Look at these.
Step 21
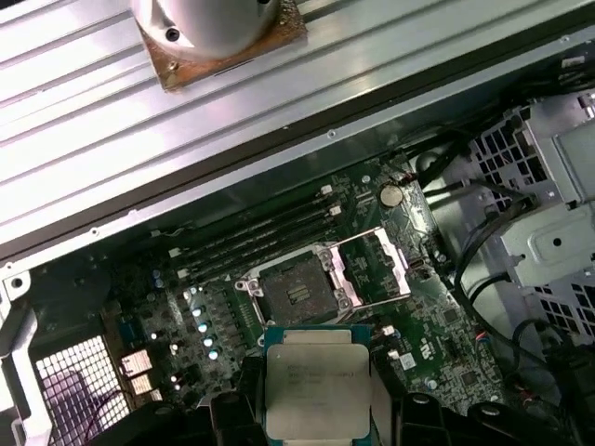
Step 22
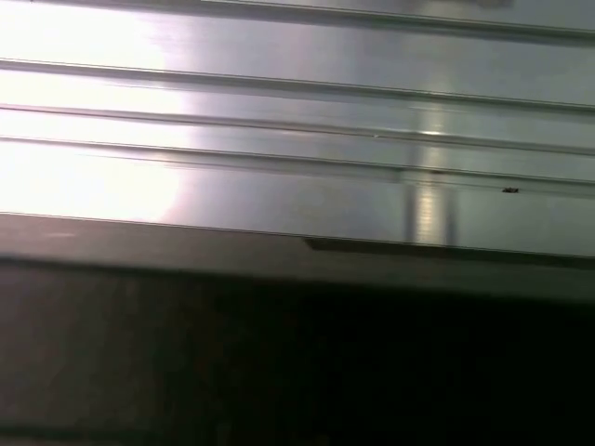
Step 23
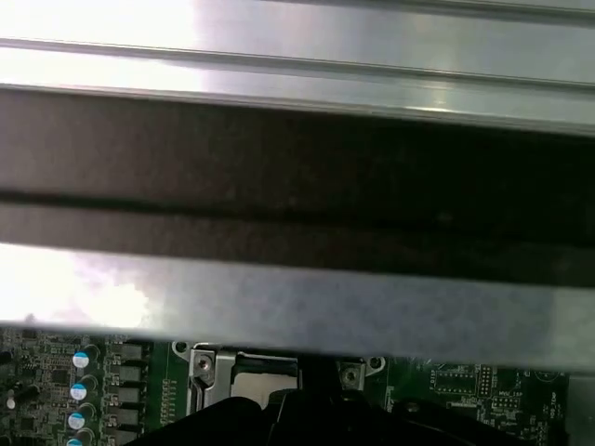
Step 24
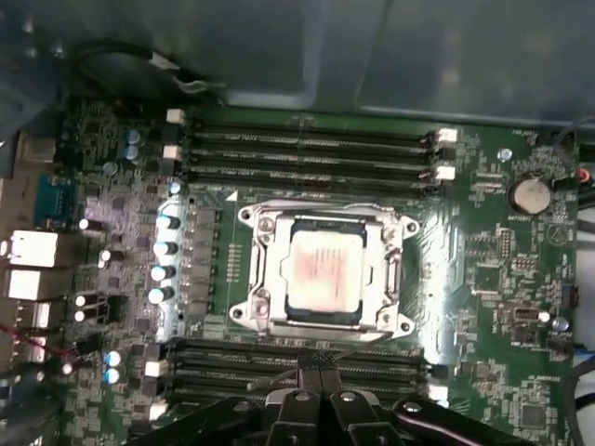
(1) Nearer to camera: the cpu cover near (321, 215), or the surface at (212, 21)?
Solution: surface at (212, 21)
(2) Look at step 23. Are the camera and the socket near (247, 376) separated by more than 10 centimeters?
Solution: yes
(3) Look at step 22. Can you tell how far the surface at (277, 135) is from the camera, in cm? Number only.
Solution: 20.0
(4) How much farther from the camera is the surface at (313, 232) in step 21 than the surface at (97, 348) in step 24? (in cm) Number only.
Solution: 13.7
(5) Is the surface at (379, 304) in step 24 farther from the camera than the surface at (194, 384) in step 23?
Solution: yes
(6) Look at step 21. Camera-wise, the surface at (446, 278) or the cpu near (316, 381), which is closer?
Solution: cpu near (316, 381)
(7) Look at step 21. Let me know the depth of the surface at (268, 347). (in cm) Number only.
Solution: 15.1
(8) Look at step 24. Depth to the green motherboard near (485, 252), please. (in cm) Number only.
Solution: 20.9
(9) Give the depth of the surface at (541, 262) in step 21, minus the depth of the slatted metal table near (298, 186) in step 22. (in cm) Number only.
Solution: 5.4
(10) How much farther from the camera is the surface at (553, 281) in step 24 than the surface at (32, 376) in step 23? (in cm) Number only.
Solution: 3.0
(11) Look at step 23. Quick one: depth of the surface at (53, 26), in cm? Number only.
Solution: 20.1
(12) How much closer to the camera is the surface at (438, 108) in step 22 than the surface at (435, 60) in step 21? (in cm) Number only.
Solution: 17.1
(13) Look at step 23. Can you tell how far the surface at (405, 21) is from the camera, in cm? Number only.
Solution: 20.1
